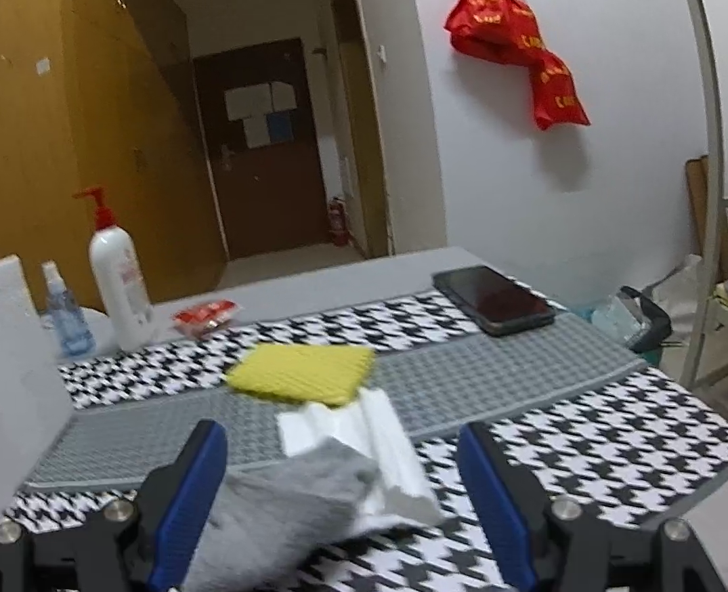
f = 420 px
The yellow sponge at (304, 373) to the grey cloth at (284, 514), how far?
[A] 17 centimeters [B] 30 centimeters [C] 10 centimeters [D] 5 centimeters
[A] 17 centimeters
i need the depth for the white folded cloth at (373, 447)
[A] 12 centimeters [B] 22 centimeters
[B] 22 centimeters
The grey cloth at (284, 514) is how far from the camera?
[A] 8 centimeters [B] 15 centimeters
[B] 15 centimeters
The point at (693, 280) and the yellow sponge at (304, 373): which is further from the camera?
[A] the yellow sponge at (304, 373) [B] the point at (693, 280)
[B] the point at (693, 280)
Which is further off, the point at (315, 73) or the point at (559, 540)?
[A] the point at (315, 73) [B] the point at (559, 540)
[A] the point at (315, 73)
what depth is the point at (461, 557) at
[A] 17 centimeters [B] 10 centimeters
[A] 17 centimeters
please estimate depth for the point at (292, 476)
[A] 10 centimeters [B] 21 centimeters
[B] 21 centimeters
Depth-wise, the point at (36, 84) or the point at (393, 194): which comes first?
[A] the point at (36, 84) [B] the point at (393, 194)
[A] the point at (36, 84)
